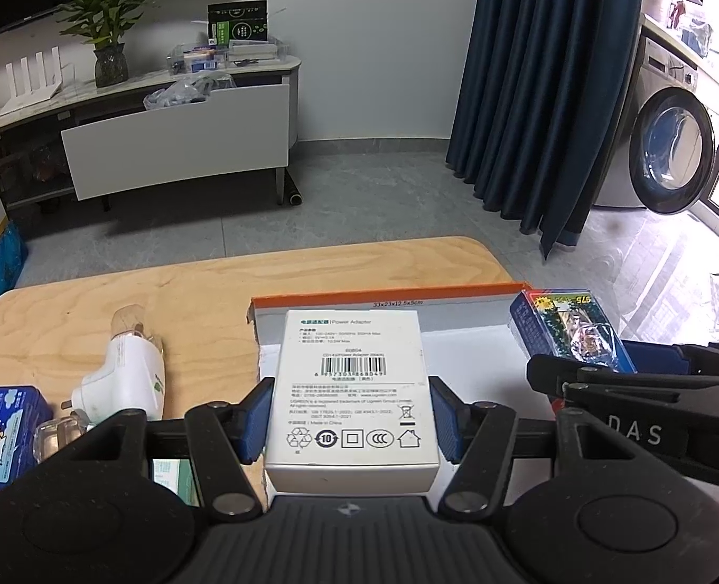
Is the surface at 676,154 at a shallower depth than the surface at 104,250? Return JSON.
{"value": false}
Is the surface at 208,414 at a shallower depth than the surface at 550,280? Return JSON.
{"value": true}
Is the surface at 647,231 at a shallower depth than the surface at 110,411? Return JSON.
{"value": false}
